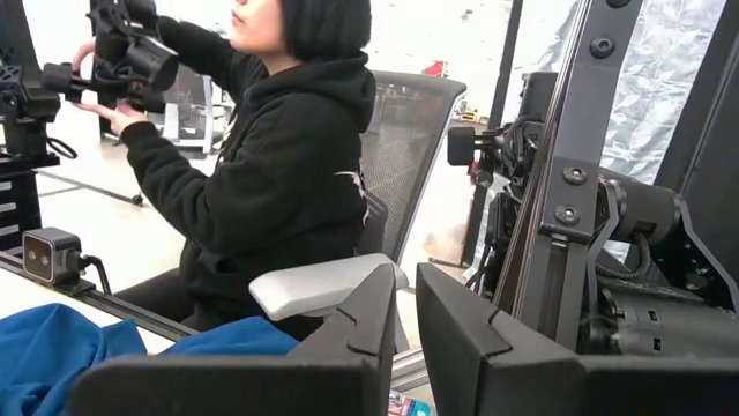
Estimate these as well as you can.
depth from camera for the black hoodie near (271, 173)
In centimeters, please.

43.3

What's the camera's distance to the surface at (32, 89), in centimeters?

67.6

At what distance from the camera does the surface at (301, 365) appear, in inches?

1.4

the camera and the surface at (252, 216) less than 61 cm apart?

yep

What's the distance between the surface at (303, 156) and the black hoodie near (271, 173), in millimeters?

44

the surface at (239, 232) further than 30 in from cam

nope

